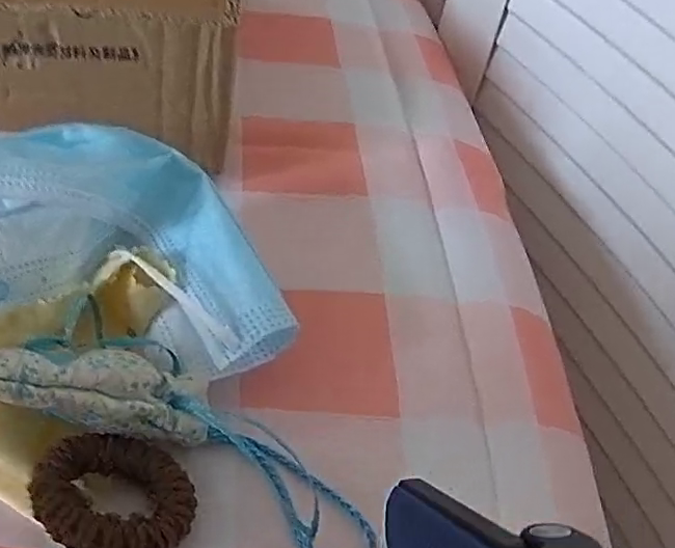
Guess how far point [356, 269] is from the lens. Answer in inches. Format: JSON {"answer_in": 12.2}
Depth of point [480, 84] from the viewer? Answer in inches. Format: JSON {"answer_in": 19.2}
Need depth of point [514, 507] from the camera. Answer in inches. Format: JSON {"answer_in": 9.8}
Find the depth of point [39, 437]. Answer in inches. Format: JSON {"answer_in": 8.6}
